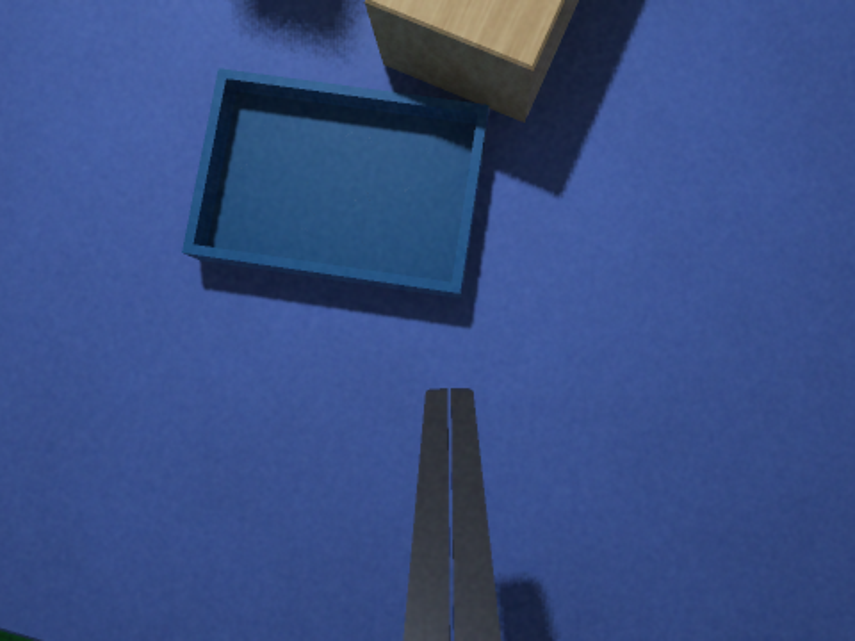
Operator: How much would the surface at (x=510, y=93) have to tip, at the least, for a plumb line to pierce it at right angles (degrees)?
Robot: 90
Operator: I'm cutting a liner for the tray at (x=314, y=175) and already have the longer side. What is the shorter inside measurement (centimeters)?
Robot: 5.7
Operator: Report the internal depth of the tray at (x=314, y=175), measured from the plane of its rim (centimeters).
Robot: 1.0
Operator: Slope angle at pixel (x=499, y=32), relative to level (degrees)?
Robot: 0
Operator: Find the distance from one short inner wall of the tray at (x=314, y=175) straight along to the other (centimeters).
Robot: 8.6
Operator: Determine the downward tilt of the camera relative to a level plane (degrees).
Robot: 83
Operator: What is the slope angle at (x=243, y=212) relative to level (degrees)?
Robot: 0
